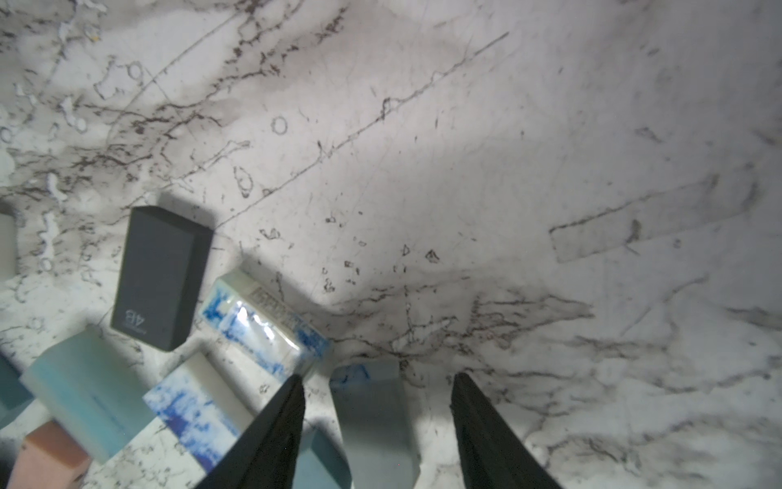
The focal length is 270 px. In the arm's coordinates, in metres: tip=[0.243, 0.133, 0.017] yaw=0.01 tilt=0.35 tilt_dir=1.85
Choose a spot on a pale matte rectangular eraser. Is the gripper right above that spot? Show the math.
Pale matte rectangular eraser: pixel (371, 418)
Going straight down, the gripper lands at: (382, 393)
Gap right in the image ≈ -0.004 m
Gap up in the image ≈ -0.010 m
Image right, in the arm's axes = (cos(yaw), sin(yaw)) = (cos(0.01), sin(0.01)) = (1.000, 0.010)
Image up, in the arm's axes = (-sin(yaw), cos(yaw)) = (-0.010, 1.000)
Move = gap right × image right + gap up × image up = -0.004 × (1.000, 0.010) + (-0.010) × (-0.010, 1.000) = (-0.004, -0.010) m
New position = tip + move = (0.243, 0.133) + (-0.004, -0.010) = (0.239, 0.123) m
Length of the move = √((-0.004)² + (-0.010)²) = 0.011 m
Lined up (within 0.02 m)? 0.011 < 0.02, so yes
